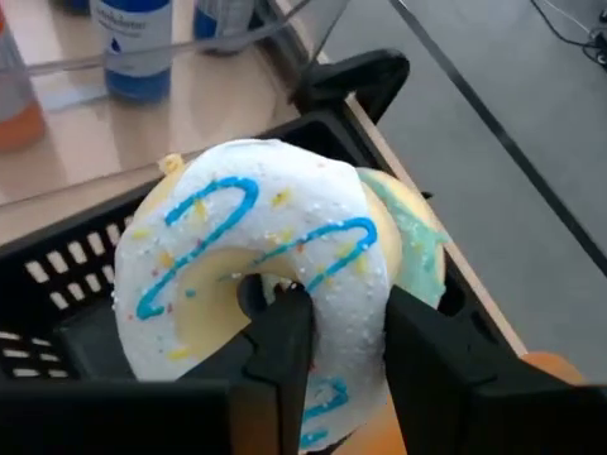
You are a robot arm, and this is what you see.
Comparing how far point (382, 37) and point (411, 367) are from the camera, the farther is point (382, 37).
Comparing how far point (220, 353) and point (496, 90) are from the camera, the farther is point (496, 90).
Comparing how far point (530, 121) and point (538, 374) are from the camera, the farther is point (530, 121).
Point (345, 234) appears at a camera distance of 9 cm.
